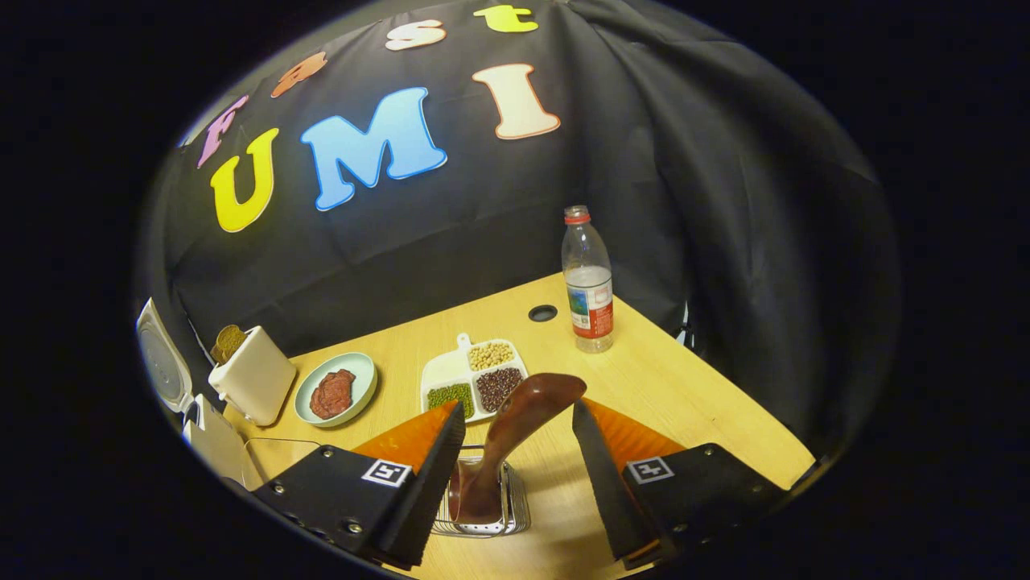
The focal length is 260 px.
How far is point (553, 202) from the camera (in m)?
0.589
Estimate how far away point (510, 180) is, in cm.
54.7
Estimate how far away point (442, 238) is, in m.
0.566
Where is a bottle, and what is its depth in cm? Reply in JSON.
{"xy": [584, 254], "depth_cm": 28.2}
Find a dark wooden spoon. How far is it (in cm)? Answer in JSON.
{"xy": [549, 395], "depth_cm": 9.7}
